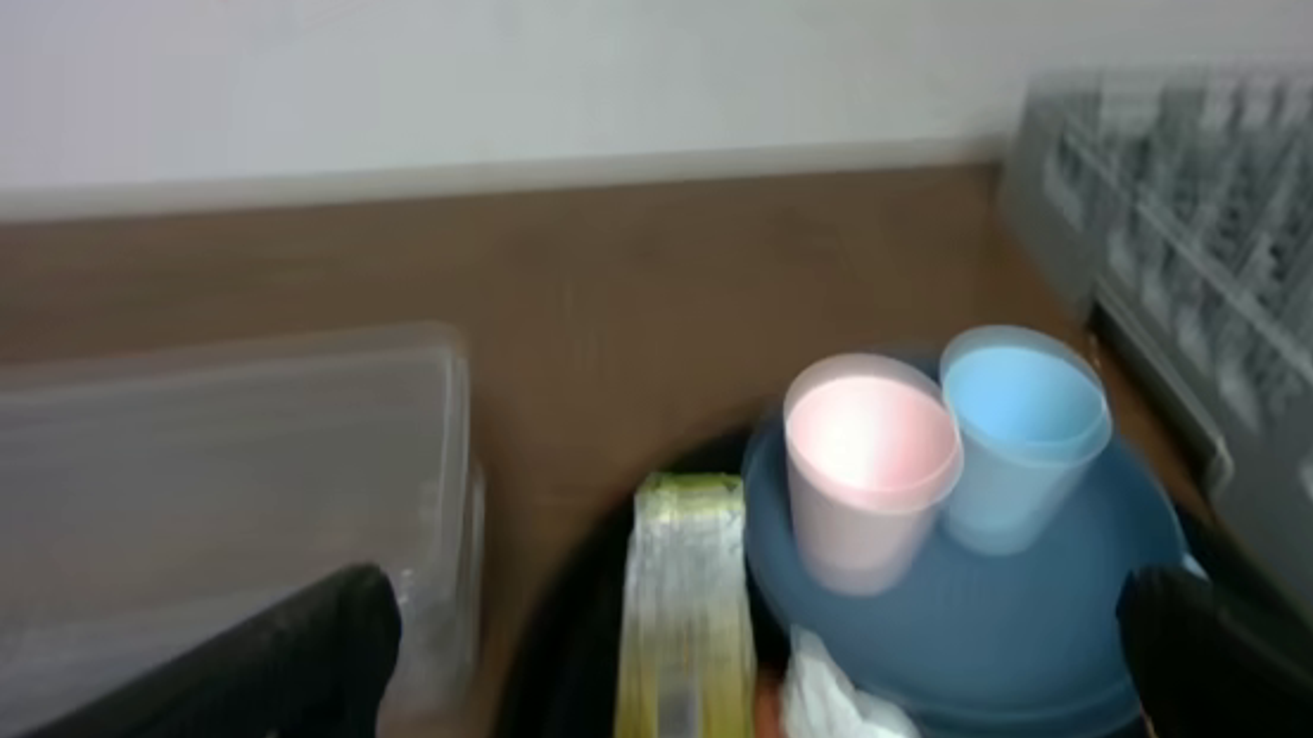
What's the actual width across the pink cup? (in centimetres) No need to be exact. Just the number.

7

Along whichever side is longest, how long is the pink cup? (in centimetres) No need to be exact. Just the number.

11

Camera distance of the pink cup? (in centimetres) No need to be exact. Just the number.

37

